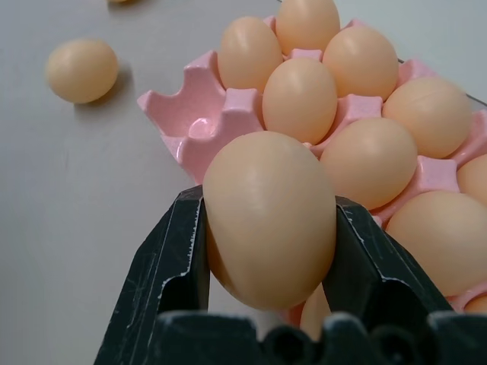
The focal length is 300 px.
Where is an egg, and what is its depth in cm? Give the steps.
Pixel: (268, 216)
Edges: (209, 226), (335, 214)
Size in pixels = √((335 - 209)² + (226 - 214)²) = 127 px
True size ≈ 3.2 cm
Depth = focal length × true size / size in pixels = 300 × 3.2 / 127 = 7.6 cm
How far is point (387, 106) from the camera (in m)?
0.145
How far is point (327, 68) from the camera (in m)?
0.157
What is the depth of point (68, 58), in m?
0.196
